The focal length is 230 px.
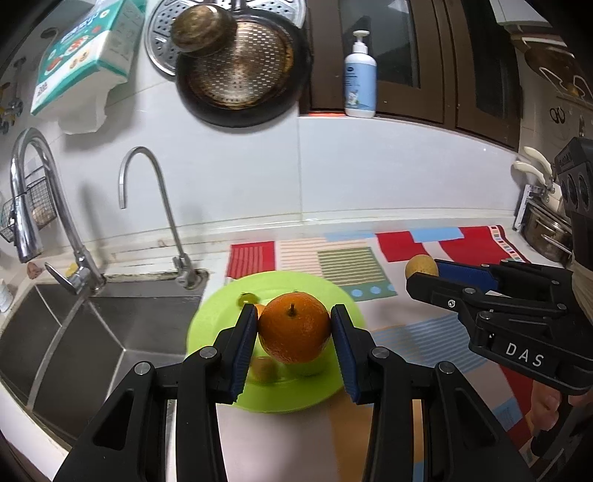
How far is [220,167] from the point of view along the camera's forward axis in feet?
1.25

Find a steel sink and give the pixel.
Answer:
[93,326]

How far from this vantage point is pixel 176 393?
0.06 metres

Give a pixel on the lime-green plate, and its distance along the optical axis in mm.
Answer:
(208, 334), 263 mm

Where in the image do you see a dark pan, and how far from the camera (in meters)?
(241, 71), 0.255 meters

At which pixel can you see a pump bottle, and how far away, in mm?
[360, 78], 310 mm

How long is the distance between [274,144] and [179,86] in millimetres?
201

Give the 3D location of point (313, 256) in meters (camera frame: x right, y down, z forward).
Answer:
(0.037, 0.008, 0.418)

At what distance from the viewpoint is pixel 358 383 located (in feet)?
0.22

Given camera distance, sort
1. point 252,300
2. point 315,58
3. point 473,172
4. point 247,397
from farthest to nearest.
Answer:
point 473,172
point 315,58
point 252,300
point 247,397

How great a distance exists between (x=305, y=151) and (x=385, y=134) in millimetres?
160

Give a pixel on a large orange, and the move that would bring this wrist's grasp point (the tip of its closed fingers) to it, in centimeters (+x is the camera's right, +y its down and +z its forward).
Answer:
(295, 334), offset (0.1, 0.6, -2.4)

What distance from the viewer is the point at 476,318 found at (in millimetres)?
80

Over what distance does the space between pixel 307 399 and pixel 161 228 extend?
43.4 cm

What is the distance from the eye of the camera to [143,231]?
0.43m

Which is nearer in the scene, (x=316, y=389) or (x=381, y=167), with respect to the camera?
(x=316, y=389)

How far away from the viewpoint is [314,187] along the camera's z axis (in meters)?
0.42

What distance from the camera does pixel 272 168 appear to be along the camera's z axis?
1.288 ft

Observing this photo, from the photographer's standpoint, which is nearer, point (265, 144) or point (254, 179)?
point (265, 144)

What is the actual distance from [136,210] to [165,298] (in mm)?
207

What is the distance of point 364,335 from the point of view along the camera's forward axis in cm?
9.2

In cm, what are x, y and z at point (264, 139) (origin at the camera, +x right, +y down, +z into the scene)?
(-5.1, -19.7, 36.2)
